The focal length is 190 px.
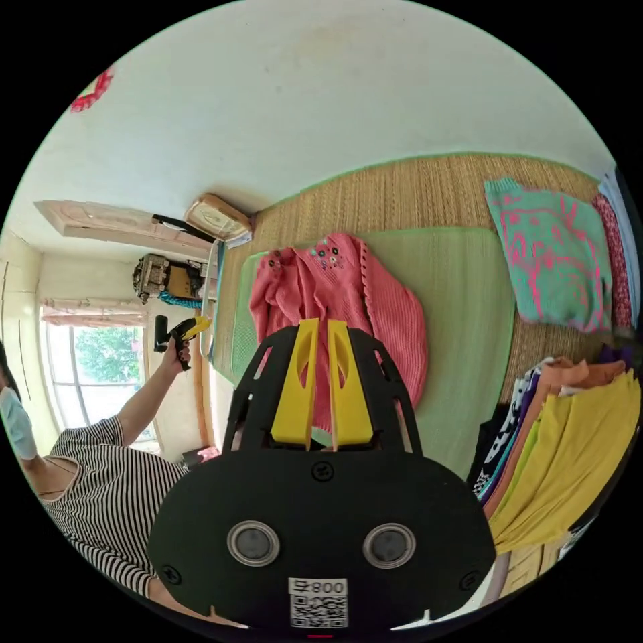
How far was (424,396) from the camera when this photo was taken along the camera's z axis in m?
0.451

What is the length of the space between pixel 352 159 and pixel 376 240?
36.7 centimetres

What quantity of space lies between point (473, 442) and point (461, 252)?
50.5 cm

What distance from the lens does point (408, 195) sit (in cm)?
47.4

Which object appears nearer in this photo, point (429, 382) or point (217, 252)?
point (429, 382)

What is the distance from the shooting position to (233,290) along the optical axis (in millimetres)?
1177

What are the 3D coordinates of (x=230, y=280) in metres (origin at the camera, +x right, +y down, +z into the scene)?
(-0.658, -0.332, 1.219)

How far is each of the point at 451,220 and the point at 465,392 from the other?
0.460 meters

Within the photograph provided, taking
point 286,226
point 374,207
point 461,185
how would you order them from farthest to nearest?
point 286,226 > point 374,207 > point 461,185

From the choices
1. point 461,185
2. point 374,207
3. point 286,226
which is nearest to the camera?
point 461,185

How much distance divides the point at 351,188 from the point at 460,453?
3.161ft

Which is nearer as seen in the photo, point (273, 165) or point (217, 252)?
point (273, 165)

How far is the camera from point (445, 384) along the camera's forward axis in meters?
0.422

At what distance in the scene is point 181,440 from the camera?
283.1cm

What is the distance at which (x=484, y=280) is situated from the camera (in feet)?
1.176

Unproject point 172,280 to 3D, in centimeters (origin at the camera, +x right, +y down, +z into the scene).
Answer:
(-219.1, -68.8, 216.4)

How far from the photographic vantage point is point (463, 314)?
0.398 meters

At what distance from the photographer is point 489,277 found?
0.350 meters

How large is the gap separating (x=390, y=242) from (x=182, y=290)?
2.950 meters

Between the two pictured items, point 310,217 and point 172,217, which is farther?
point 172,217

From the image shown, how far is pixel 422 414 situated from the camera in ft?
1.475

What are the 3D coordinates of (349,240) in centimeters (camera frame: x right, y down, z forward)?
(8.1, -27.1, 54.8)

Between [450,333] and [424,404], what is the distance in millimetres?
205
